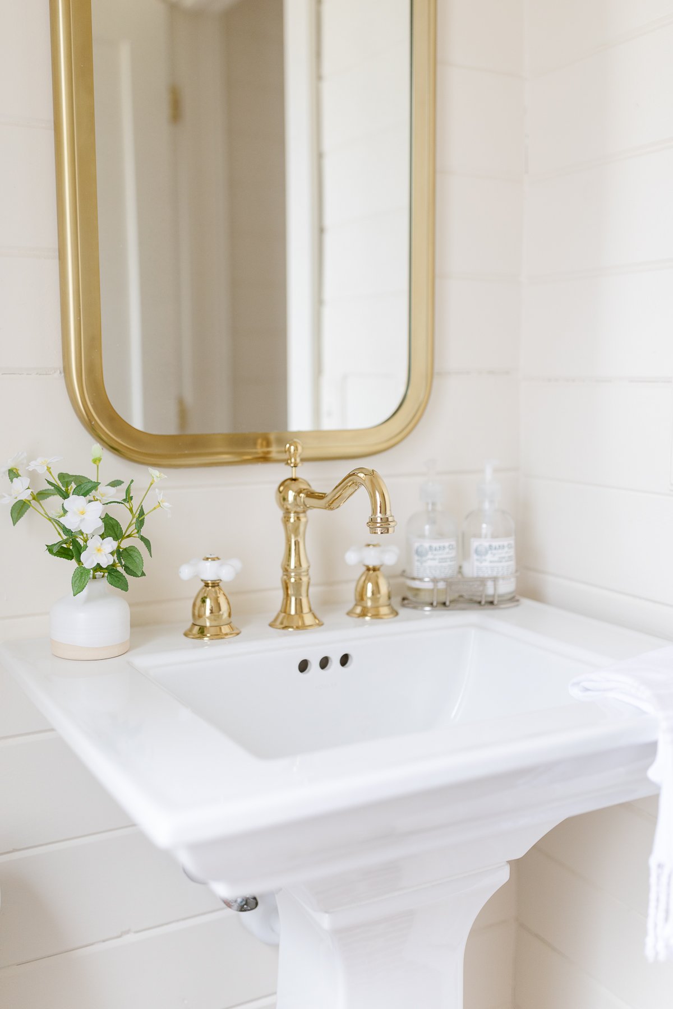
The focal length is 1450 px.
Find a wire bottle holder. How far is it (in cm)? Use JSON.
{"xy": [463, 592], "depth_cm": 168.2}
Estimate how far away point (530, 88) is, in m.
1.775
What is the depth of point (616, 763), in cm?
131.1
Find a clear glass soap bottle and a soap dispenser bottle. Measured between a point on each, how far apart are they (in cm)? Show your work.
Clear glass soap bottle: at (430, 543), depth: about 167.4 cm
Soap dispenser bottle: at (489, 541), depth: about 168.0 cm
Offset across the image: about 6.9 cm
Depth offset = 168.0 - 167.4 = 0.6 cm
Straight-line distance = sqrt(offset across the image^2 + depth offset^2) = sqrt(6.9^2 + 0.6^2) = 6.9 cm
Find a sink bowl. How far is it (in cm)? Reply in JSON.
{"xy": [366, 686], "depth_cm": 159.6}
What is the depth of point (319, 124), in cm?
164.7
